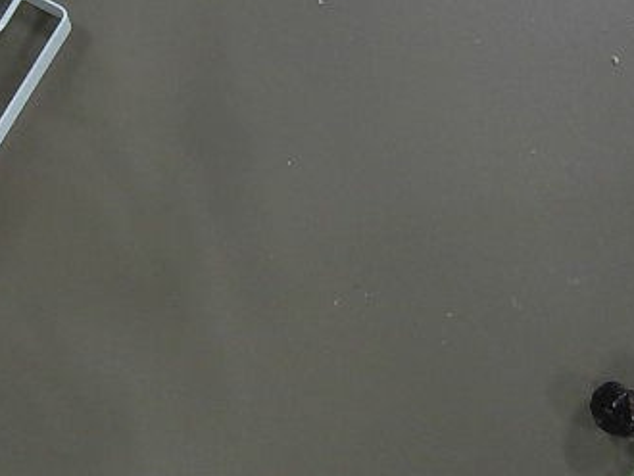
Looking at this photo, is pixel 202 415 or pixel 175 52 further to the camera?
pixel 175 52

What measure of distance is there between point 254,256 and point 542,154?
0.157 meters

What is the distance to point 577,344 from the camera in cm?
44.5

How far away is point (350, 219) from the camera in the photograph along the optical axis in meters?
0.446

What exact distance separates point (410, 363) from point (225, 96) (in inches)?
6.36

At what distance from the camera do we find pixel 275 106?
454mm

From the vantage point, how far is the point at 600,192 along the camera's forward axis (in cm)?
46.3

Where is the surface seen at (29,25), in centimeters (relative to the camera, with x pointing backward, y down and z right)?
(-44.8, -10.9, -14.7)

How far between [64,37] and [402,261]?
206mm

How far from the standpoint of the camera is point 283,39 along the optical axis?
0.462 metres

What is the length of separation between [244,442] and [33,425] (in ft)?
0.323

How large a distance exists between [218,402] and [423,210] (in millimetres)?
139

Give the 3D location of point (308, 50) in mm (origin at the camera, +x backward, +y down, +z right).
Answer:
(-462, -97, -5)

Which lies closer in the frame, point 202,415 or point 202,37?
point 202,415

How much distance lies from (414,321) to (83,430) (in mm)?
165

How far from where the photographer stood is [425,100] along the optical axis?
463 mm

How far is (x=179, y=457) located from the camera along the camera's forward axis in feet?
1.355

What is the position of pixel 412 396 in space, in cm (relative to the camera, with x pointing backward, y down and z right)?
(-43.1, 7.5, 4.5)

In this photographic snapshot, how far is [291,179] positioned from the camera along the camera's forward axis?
1.465ft

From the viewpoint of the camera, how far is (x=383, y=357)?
0.433 metres
